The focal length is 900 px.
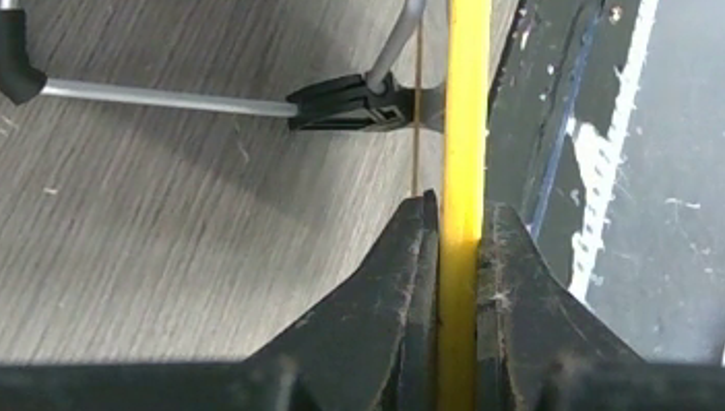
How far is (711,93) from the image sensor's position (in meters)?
0.63

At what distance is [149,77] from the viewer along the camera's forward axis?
0.28 meters

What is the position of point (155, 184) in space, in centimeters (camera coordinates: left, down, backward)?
(6.4, -0.7, -29.0)

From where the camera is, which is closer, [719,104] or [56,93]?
[56,93]

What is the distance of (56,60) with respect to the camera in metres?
0.26

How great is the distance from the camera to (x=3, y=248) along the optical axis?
25.6 centimetres

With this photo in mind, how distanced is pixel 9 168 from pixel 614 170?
1.174 feet

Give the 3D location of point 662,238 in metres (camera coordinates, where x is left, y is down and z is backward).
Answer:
(-0.197, 0.022, -0.572)

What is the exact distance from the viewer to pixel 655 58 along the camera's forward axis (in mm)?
555

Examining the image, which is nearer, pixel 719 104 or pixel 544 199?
pixel 544 199

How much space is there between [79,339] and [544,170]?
10.35 inches

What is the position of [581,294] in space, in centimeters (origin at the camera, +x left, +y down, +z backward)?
(-12.3, 4.9, -49.4)

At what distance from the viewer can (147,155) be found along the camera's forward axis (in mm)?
287

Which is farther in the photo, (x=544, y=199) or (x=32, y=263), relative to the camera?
(x=544, y=199)

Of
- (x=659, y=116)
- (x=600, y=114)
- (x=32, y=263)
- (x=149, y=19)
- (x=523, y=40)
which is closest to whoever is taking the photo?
(x=32, y=263)

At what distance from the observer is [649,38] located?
1.795ft

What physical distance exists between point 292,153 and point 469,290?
234 millimetres

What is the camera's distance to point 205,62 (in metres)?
0.30

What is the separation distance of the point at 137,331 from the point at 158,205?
0.04 m

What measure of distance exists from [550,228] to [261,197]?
0.640ft

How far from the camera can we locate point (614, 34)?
0.51 m

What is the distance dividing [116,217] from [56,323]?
34mm

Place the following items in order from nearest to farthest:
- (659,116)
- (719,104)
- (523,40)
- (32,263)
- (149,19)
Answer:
(32,263)
(149,19)
(523,40)
(659,116)
(719,104)
